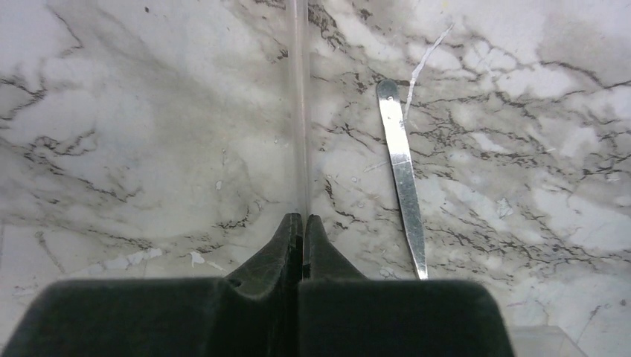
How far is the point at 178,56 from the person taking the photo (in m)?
0.133

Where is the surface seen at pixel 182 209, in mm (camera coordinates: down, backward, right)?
(14, -158, -66)

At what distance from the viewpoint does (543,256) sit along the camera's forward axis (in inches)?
6.91

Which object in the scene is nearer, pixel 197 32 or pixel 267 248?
pixel 267 248

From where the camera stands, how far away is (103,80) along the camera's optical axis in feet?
0.444

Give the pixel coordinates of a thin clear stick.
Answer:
[299, 111]

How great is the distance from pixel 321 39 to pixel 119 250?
0.469ft

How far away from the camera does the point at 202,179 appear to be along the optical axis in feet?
0.501

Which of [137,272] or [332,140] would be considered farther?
[137,272]

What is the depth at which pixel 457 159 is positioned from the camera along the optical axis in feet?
0.505

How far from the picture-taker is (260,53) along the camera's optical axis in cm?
13.4

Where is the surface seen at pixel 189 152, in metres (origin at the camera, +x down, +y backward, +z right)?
(-0.013, -0.148, -0.059)

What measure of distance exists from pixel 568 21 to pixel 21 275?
0.288 metres

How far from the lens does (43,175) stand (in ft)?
0.489

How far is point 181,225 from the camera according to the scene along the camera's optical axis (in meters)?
0.161

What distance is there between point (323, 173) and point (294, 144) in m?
0.020

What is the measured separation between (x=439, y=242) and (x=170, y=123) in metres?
0.144

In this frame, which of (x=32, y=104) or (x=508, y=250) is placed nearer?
(x=32, y=104)
